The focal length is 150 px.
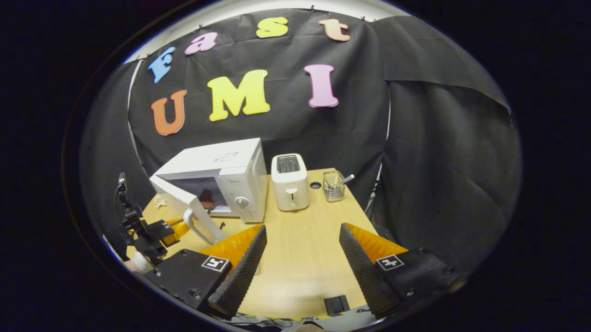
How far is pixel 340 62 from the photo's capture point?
63.2 cm

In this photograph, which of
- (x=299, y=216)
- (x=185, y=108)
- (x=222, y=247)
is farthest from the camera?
(x=185, y=108)

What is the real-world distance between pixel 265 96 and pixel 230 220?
2.431 ft

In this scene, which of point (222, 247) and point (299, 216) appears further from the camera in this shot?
point (299, 216)

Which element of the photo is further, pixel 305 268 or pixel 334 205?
pixel 334 205

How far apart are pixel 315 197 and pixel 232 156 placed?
0.387 m

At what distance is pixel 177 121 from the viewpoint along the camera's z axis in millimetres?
643

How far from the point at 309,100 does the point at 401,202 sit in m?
0.925

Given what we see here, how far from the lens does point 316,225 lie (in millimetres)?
475

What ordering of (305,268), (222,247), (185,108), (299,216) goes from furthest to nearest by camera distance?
(185,108) > (299,216) > (305,268) > (222,247)

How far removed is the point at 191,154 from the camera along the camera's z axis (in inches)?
20.27

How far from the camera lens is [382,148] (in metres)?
0.894

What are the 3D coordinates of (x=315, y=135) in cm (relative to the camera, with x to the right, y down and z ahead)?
(10.7, -22.8, 85.1)

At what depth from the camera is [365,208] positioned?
48.65 inches

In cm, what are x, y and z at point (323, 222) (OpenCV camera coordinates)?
(9.3, 21.0, 48.7)

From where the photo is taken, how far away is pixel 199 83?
1.899ft

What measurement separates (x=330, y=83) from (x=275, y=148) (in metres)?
0.552

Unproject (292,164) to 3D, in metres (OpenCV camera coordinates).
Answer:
(-0.022, -0.021, 0.581)

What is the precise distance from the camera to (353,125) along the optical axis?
829mm

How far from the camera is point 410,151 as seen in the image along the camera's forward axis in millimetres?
645

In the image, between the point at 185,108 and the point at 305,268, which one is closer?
the point at 305,268

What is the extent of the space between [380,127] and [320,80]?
0.511 m

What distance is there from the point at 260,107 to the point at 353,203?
74.3 cm
